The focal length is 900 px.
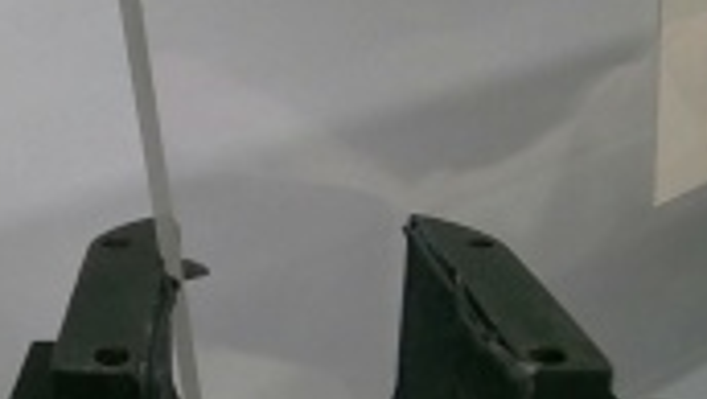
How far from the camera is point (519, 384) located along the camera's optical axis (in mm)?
80

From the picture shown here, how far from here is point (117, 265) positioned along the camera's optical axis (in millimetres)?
95

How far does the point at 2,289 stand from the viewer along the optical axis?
0.17m

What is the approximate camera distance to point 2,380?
154 mm

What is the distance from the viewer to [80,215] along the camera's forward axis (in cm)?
18.2

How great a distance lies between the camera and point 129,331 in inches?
3.17

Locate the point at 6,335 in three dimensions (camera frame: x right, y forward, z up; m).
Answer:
(-0.065, 0.159, -0.026)

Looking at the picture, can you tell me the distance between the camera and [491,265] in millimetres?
101

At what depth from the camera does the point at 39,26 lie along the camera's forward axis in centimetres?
21.5

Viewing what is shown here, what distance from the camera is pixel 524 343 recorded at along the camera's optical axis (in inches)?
3.31
